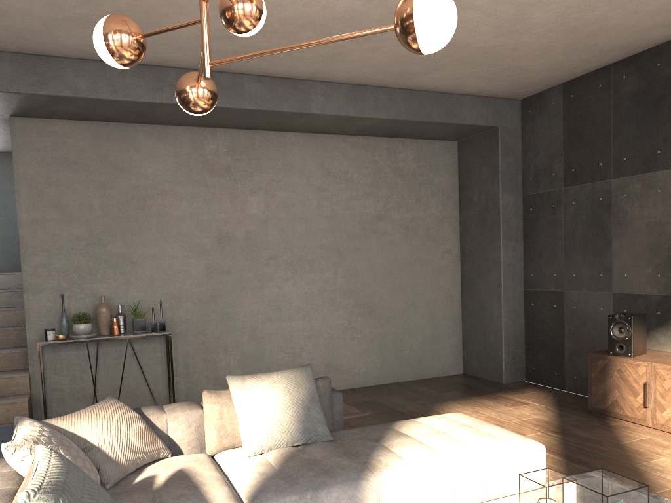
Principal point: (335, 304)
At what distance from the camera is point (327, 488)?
2.74m

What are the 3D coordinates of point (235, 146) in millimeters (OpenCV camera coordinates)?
(-994, -1573, 5754)

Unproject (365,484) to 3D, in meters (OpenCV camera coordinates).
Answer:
(0.15, 0.87, 2.80)

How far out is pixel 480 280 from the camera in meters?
6.55

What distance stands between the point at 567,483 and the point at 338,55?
12.4 feet

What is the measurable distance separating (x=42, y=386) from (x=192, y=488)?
2875mm

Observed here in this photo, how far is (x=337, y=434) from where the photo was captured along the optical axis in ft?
11.2

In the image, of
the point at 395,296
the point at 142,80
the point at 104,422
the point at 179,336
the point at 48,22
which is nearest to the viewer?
the point at 104,422

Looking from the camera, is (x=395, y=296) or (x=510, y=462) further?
(x=395, y=296)

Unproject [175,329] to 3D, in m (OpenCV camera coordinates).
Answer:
(-1.55, 0.24, 5.61)

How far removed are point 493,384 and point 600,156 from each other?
8.39 feet

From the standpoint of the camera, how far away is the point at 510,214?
6.21 meters

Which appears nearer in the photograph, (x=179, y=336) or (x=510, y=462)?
(x=510, y=462)

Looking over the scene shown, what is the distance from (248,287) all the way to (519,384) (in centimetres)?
307

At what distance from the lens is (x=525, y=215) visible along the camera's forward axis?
623cm

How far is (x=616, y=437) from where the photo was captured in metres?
4.35

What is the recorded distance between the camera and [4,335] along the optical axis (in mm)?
5509

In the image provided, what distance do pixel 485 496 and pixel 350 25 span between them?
3.23m

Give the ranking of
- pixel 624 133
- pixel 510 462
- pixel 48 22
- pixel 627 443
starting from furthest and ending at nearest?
pixel 624 133
pixel 627 443
pixel 48 22
pixel 510 462

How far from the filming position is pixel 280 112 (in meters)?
5.18

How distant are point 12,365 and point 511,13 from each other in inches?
200

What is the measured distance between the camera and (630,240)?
16.6ft

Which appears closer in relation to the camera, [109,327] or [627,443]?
[627,443]
